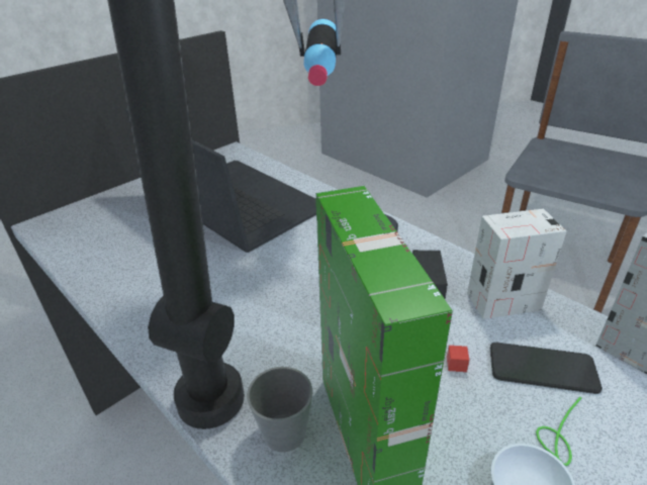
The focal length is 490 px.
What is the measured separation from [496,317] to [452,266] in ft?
0.483

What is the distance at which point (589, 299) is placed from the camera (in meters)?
1.840

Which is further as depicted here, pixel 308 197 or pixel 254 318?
pixel 308 197

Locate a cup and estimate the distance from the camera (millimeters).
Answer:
[278, 402], 664 millimeters

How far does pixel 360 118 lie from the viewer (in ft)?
8.433

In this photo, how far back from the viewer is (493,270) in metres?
0.759

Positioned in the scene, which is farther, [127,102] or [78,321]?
[78,321]

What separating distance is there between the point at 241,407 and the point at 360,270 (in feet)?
1.184

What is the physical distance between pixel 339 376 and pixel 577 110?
65.09 inches

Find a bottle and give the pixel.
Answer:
[319,52]

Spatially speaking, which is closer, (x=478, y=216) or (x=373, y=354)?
(x=373, y=354)

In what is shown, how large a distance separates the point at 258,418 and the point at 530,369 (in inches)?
15.95

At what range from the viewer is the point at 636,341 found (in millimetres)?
710

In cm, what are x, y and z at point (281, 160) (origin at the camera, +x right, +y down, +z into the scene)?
(-24.4, -48.0, 286.4)

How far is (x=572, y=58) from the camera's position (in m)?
1.731

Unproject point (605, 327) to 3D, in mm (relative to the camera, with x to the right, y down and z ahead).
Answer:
(424, 129, 740)

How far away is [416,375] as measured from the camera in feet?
1.373

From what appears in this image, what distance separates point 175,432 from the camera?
142.4 cm

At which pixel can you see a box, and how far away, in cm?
(378,338), 39.6 cm

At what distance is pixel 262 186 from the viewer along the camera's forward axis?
1185 mm
